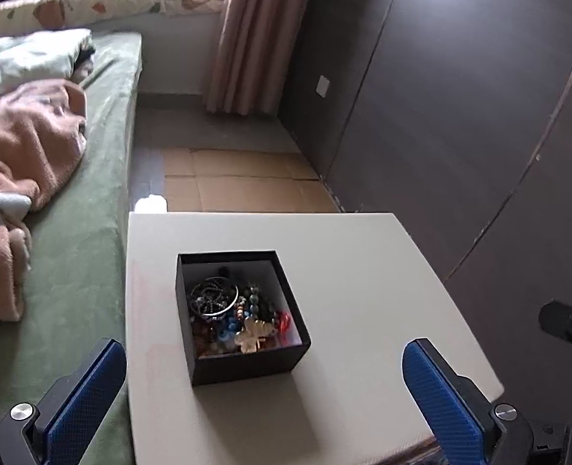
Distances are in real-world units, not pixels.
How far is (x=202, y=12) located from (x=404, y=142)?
119.4 cm

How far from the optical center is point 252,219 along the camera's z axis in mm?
469

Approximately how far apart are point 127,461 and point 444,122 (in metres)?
0.994

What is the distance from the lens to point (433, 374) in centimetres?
8.6

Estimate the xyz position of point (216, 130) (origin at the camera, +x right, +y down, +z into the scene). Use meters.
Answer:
(-0.346, -0.520, 1.596)

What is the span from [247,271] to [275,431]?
0.169 metres

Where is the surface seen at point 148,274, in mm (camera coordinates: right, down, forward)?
(-154, 47, 347)

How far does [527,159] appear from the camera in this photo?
0.604 metres

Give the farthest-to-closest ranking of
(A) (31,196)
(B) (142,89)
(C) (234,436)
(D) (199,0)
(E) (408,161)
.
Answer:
1. (B) (142,89)
2. (D) (199,0)
3. (E) (408,161)
4. (A) (31,196)
5. (C) (234,436)

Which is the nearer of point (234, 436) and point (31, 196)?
point (234, 436)

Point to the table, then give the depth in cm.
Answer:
[366, 279], 44.2 cm

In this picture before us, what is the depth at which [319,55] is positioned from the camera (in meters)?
1.427

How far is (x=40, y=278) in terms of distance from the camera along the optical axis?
11.51 inches

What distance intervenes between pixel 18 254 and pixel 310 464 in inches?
13.83

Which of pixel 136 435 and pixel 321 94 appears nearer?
pixel 136 435

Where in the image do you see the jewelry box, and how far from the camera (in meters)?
(242,316), 0.295 meters

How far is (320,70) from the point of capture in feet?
4.687

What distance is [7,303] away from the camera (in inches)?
9.02

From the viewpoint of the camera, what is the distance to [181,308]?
0.985 feet
